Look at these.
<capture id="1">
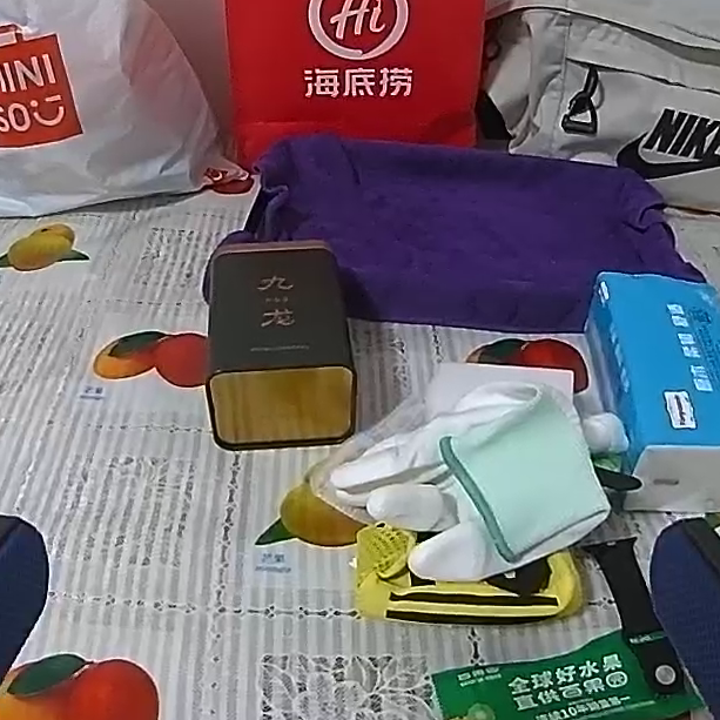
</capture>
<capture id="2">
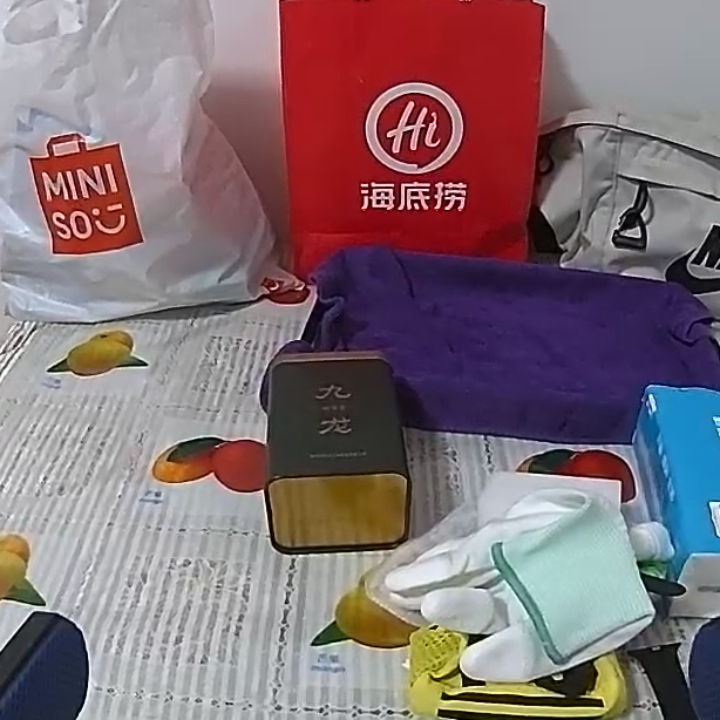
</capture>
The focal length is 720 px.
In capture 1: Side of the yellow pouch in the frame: right.
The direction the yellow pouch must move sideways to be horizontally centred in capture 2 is left.
